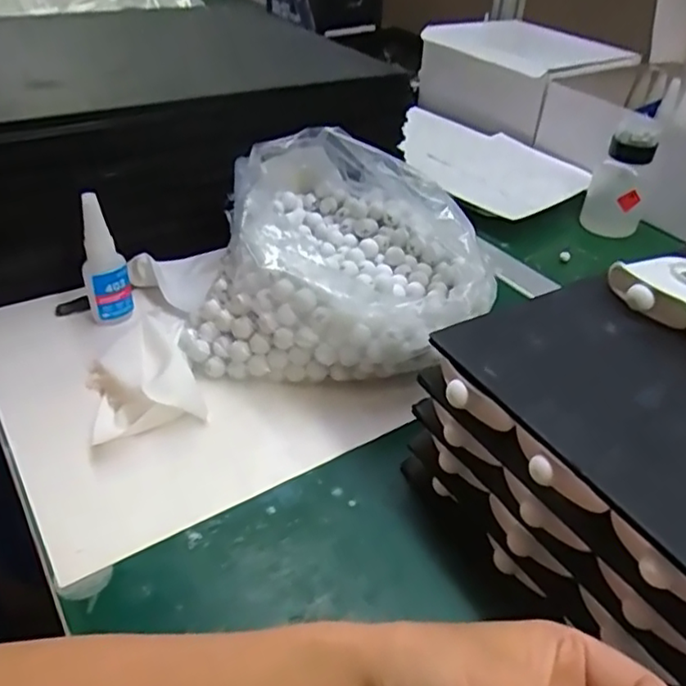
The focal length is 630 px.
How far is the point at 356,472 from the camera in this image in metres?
0.415

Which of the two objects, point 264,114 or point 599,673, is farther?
point 264,114

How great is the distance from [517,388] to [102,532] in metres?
0.246

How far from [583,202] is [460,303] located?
40.2 cm

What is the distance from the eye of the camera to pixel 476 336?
35.4 cm

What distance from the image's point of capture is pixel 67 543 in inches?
13.83

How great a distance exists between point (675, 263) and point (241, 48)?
2.178ft

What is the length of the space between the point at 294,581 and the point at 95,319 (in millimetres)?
294

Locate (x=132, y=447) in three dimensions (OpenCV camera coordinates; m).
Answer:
(-0.140, 0.069, 0.416)

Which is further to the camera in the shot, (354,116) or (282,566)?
(354,116)

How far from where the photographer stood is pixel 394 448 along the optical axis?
17.15 inches

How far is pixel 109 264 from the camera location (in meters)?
0.505

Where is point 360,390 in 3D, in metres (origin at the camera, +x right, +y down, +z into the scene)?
(0.013, 0.036, 0.476)

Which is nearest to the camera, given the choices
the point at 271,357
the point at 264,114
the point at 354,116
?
the point at 271,357

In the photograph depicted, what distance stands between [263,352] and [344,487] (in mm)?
122

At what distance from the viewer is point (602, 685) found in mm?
235

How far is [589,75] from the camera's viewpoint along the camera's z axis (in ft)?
2.805

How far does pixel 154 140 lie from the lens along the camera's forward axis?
533mm

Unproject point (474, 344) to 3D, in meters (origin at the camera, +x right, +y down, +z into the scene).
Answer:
(0.073, 0.001, 0.347)

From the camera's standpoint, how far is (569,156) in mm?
899

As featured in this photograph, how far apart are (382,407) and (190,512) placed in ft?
0.521

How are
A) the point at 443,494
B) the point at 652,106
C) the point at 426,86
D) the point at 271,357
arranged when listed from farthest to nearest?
the point at 426,86 > the point at 652,106 > the point at 271,357 > the point at 443,494

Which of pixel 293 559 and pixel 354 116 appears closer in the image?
pixel 293 559
